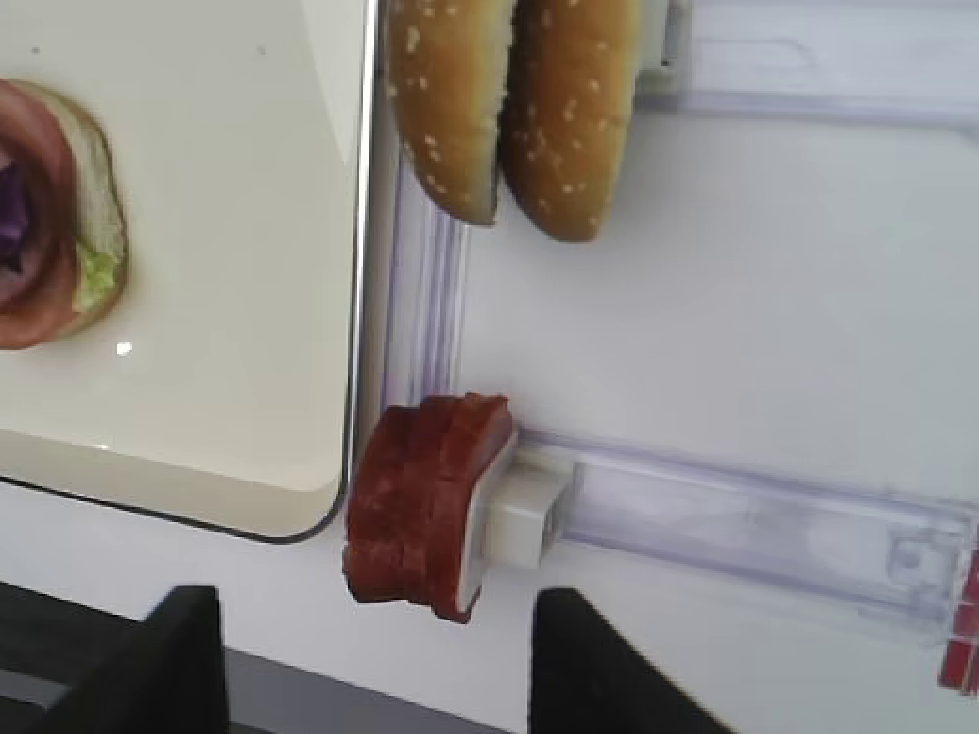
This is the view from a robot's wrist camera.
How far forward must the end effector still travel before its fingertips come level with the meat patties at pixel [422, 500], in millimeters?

around 121 millimeters

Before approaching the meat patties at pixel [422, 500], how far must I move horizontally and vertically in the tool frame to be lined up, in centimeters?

right 1.2 centimeters, then down 4.0 centimeters

